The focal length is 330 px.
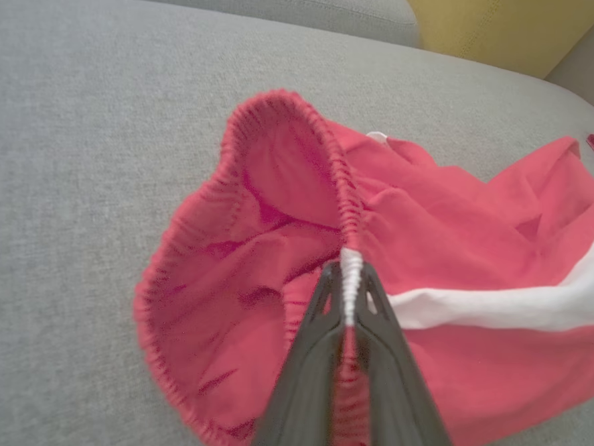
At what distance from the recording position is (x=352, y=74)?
28.4 centimetres

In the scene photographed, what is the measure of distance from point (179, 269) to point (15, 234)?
0.075 meters

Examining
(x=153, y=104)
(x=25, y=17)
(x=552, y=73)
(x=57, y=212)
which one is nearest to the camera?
(x=57, y=212)

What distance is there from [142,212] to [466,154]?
0.232m

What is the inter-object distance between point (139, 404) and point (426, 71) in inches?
14.36

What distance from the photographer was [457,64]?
38.7 cm

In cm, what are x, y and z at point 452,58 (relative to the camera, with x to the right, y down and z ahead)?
(19.5, -20.8, 39.6)

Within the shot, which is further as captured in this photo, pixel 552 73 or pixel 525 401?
pixel 552 73

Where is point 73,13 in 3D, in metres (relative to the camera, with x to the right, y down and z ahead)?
(-0.148, -0.140, 0.243)

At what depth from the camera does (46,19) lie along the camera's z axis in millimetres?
231

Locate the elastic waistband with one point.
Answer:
(325, 141)

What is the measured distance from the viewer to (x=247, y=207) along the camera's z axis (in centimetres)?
12.1

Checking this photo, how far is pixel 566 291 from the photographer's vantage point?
0.348ft

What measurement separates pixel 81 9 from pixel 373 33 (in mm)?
420

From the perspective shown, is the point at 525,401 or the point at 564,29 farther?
the point at 564,29

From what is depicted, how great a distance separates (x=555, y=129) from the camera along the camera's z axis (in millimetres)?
347

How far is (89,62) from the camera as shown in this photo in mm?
211

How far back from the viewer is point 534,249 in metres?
0.146
